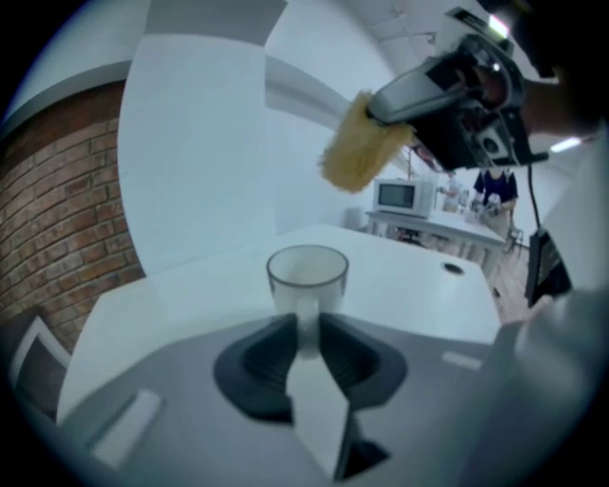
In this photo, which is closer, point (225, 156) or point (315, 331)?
point (315, 331)

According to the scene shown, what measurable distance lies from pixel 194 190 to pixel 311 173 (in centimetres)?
62.6

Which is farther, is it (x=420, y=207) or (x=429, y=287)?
(x=420, y=207)

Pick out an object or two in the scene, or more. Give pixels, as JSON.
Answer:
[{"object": "clear cup", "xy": [306, 274]}]

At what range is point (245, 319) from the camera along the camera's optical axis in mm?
177

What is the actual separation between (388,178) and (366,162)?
84.53 inches

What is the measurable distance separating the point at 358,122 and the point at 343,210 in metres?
1.05

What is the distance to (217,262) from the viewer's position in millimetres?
333

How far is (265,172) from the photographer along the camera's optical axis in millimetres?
417

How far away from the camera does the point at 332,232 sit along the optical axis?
1.707 feet

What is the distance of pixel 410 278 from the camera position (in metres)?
0.24

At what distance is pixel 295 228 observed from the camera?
2.604 feet

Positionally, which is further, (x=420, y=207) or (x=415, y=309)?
(x=420, y=207)

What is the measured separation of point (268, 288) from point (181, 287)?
18.7 cm

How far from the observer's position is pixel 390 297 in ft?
0.66

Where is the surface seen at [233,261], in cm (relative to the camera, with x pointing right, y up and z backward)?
(-18.2, -4.8, -33.9)

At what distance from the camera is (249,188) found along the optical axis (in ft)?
1.31

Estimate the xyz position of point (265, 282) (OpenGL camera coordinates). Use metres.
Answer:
(-0.076, -0.076, -0.257)
